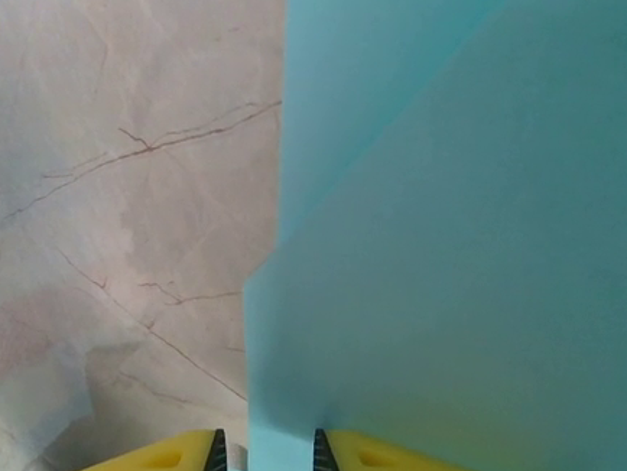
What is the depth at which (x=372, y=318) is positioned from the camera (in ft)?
0.251

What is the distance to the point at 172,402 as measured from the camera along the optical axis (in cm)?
12.0

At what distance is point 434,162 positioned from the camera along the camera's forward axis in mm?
66

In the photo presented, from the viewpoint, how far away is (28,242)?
0.430ft

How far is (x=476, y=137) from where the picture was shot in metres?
0.062

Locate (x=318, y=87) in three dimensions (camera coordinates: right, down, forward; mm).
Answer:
(1, -19, 72)

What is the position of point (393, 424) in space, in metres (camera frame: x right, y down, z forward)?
(0.011, 0.026, 0.079)

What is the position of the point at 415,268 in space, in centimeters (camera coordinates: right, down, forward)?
(1.2, 0.4, 7.0)

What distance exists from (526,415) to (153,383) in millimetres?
81

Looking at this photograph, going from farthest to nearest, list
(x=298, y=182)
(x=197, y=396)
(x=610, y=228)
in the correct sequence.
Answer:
(x=197, y=396) > (x=298, y=182) > (x=610, y=228)

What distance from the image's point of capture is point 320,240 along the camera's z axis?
8.0 centimetres

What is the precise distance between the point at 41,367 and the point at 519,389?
0.440 ft

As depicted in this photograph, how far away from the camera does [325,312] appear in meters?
0.082

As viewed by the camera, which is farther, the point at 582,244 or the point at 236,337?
the point at 236,337

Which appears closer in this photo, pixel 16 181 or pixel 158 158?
pixel 158 158

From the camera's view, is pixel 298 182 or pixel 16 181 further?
pixel 16 181

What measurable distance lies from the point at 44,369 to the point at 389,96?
13.1cm

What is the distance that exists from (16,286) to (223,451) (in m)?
0.090

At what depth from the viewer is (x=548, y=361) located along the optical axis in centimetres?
6.4

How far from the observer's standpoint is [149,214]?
0.101 m

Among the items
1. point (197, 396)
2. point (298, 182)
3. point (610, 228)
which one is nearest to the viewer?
point (610, 228)

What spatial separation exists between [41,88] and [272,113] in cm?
5.6

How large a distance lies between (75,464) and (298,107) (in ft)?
0.465
